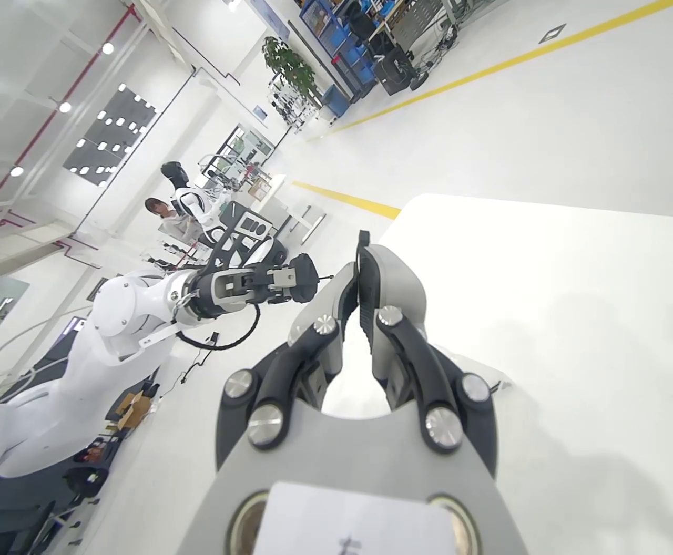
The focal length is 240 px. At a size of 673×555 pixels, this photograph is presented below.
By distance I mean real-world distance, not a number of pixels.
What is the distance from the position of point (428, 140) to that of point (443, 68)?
1.377 m

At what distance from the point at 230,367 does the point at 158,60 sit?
7609 millimetres

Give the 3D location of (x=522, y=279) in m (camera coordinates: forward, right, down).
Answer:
(0.334, 0.237, 0.028)

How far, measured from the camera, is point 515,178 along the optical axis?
1278 mm

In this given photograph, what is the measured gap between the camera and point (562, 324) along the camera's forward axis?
27.8 cm

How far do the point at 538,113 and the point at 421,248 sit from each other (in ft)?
5.156

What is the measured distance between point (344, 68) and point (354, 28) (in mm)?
1165

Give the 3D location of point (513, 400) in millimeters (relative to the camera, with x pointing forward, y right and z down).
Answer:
(271, 181, 163)

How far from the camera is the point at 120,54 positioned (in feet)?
17.543

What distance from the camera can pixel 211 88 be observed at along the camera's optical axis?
19.950 feet

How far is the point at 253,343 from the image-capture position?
2.432 meters

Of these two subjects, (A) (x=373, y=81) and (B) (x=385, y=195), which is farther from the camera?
(A) (x=373, y=81)

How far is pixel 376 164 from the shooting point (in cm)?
266.4

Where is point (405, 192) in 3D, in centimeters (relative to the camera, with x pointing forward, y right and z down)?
(196.3, 40.5, -56.3)

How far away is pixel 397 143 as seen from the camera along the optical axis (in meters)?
2.585

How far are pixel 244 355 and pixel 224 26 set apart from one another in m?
7.595

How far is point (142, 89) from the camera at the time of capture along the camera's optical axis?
5656mm

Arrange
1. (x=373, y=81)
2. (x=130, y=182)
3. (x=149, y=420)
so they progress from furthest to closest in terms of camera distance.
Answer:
1. (x=130, y=182)
2. (x=373, y=81)
3. (x=149, y=420)

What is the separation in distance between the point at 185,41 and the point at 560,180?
26.988ft

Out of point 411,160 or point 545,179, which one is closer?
point 545,179

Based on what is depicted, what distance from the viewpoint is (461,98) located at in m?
2.122

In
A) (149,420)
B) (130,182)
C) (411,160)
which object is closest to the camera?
(411,160)
